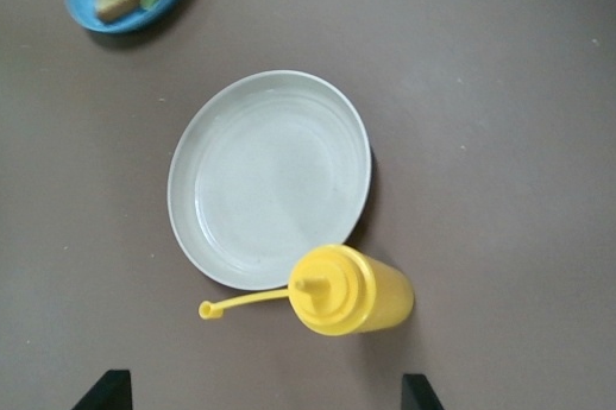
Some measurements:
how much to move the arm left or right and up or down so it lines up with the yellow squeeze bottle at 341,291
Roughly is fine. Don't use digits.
right three centimetres, up one centimetre
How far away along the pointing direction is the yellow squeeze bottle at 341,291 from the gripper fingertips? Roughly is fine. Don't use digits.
seven centimetres
